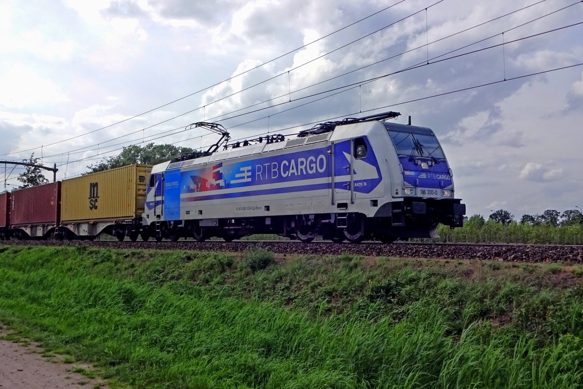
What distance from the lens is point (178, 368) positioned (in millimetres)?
6629

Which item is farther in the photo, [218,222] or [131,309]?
[218,222]

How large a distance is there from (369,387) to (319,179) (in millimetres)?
8950

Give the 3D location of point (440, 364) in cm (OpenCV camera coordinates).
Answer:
(194, 221, 668)

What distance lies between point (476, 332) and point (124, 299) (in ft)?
23.4

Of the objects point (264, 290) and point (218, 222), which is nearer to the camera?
point (264, 290)

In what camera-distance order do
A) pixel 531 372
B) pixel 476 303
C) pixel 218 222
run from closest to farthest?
pixel 531 372
pixel 476 303
pixel 218 222

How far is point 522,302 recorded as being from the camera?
23.0 feet

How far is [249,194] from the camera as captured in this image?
1731cm

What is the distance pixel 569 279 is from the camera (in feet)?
24.5

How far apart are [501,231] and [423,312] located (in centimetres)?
1390

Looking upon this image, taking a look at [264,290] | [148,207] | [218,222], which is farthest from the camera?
[148,207]

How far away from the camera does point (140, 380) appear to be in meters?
6.27

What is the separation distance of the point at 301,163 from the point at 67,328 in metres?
8.44

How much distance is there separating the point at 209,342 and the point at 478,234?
604 inches

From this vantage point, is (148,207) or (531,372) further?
(148,207)

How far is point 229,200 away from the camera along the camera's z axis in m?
18.2

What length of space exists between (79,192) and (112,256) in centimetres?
1267

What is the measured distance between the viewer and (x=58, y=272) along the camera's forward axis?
15383mm

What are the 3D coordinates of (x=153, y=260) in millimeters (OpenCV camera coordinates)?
(-3887, 1858, 14492)

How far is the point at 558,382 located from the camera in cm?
584

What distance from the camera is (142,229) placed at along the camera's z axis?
23.8m

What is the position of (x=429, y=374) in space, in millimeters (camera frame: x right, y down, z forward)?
(1698, 2213, 6332)
